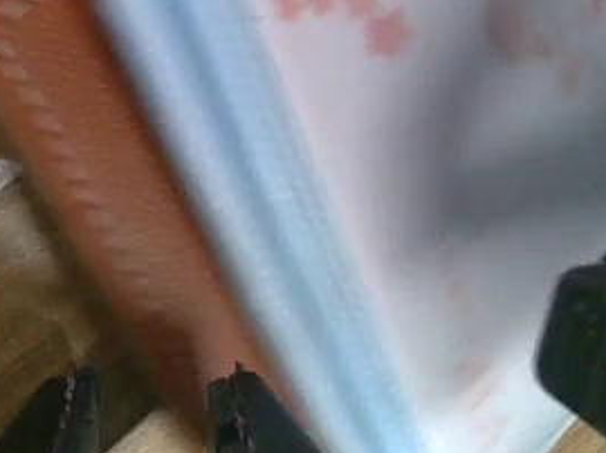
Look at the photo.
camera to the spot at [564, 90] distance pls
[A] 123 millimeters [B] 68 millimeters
A
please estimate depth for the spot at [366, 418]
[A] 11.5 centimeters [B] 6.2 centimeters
A
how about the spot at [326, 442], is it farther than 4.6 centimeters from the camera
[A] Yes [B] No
A
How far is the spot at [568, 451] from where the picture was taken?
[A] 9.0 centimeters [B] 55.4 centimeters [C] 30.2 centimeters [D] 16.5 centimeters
D
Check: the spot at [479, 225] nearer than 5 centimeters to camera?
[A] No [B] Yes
A
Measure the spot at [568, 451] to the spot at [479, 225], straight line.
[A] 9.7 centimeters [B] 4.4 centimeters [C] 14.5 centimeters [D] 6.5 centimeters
D
